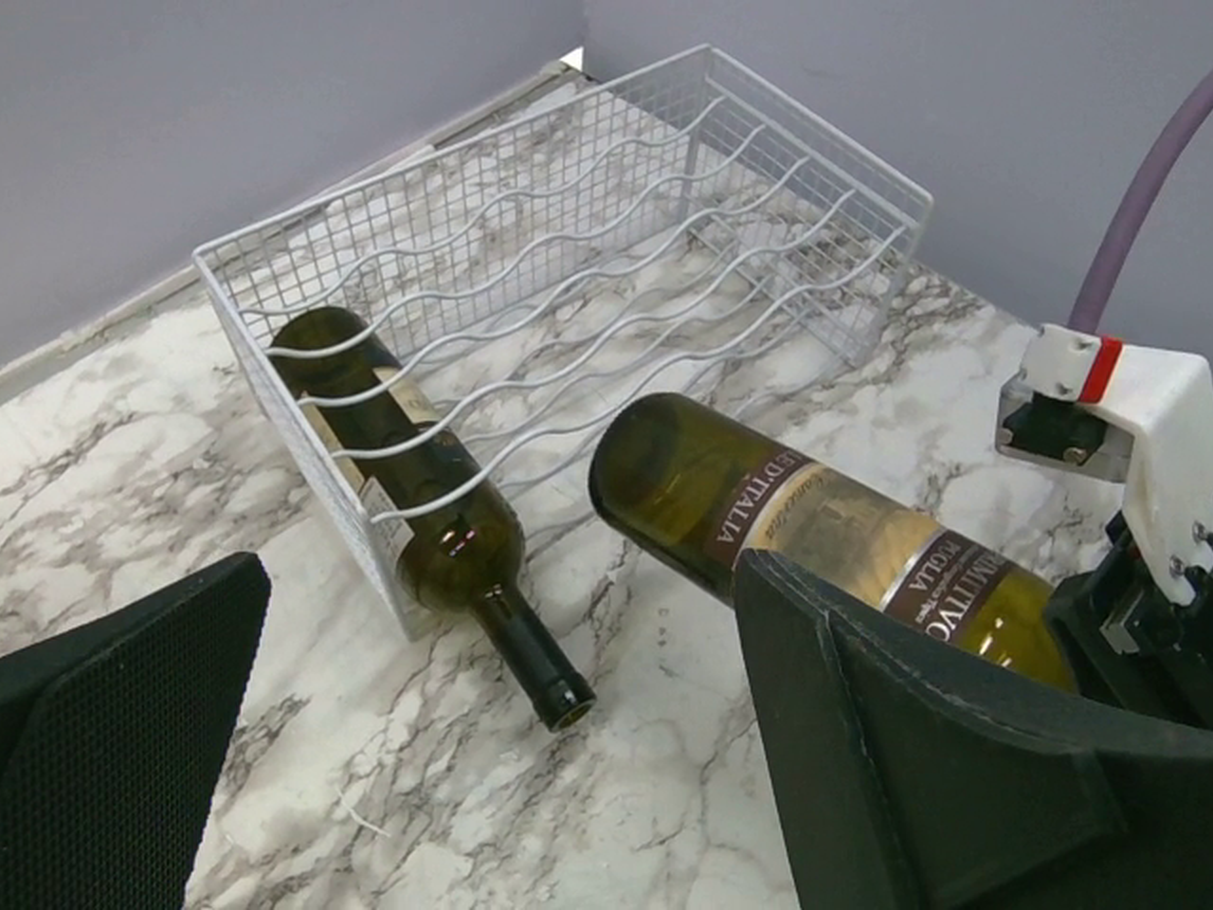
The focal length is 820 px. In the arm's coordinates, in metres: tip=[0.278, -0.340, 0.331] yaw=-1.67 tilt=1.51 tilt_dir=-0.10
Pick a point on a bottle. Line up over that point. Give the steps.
Bottle: pixel (455, 550)
Where the gripper would land: (518, 887)
Error right in the image ≈ -0.033 m
Error up in the image ≈ 0.146 m
Image right, in the arm's axes = (cos(yaw), sin(yaw)) = (cos(-1.67), sin(-1.67)) = (-0.099, -0.995)
Image up, in the arm's axes = (-sin(yaw), cos(yaw)) = (0.995, -0.099)
Move = error right × image right + error up × image up = -0.033 × (-0.099, -0.995) + 0.146 × (0.995, -0.099) = (0.149, 0.018) m
Goal = tip + move = (0.278, -0.340) + (0.149, 0.018) = (0.427, -0.322) m
Length of the move = √(0.149² + 0.018²) = 0.150 m
Lined up to begin with (within 0.02 m)? 0.150 ≥ 0.02, so no
